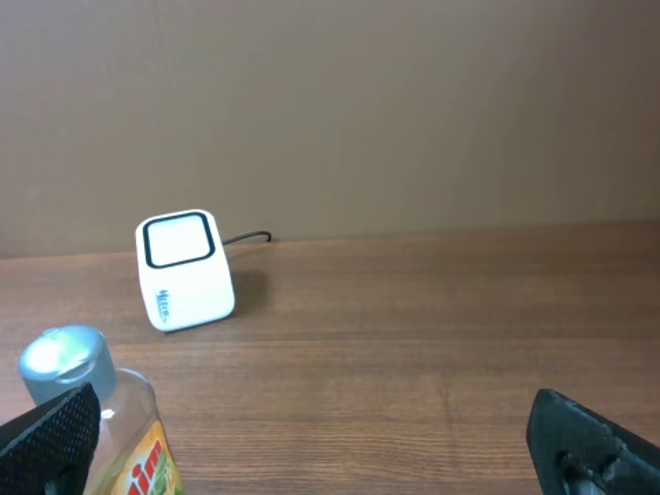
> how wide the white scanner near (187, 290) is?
8.7 centimetres
